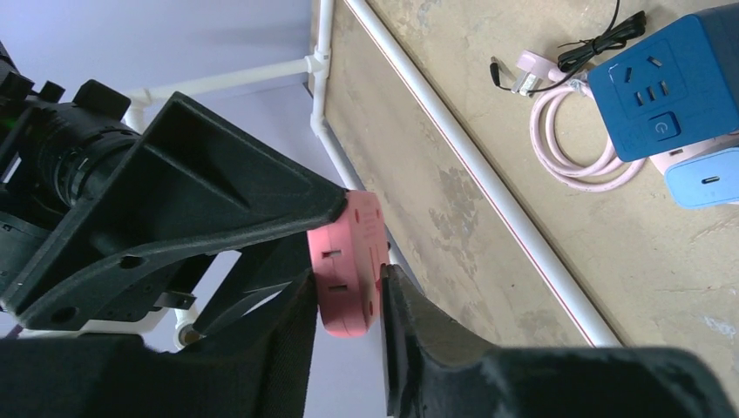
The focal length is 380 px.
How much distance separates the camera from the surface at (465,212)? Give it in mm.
528 mm
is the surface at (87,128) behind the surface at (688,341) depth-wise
no
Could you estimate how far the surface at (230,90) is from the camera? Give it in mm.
935 mm
